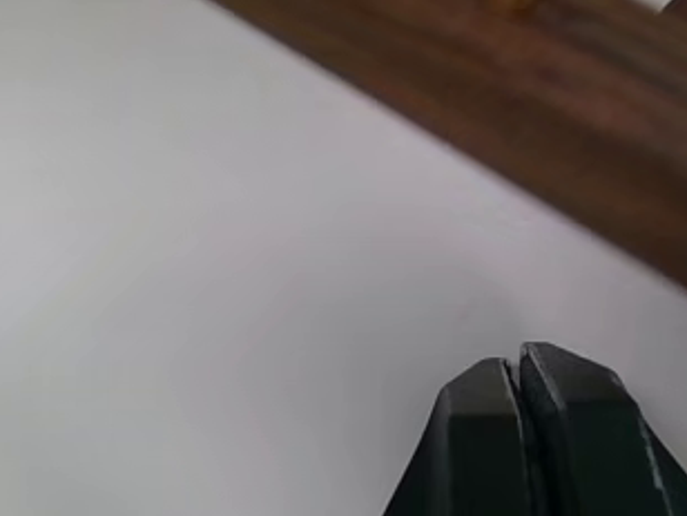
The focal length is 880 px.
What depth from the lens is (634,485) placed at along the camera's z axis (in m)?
0.064

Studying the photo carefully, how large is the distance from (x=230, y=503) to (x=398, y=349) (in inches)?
1.12

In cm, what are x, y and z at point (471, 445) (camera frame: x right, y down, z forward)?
(1.0, 1.5, 7.0)

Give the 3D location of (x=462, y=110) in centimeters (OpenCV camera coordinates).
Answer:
(1.8, -2.2, 13.2)

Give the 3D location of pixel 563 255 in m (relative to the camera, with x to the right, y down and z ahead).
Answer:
(0.031, 0.000, 0.121)

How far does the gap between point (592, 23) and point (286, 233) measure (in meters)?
0.053

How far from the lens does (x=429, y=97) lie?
135 millimetres

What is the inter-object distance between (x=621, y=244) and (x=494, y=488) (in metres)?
0.066

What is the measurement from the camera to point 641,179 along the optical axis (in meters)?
0.116

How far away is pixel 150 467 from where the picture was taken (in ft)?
0.349

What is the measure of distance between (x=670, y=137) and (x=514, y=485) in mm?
65

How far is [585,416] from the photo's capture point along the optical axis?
0.070m

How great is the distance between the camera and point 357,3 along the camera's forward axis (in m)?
0.137

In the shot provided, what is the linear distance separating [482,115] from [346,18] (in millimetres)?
27

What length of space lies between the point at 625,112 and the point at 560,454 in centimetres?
6.4

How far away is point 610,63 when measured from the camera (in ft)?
0.398

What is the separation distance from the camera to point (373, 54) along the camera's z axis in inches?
5.51

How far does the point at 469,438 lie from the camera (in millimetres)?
71
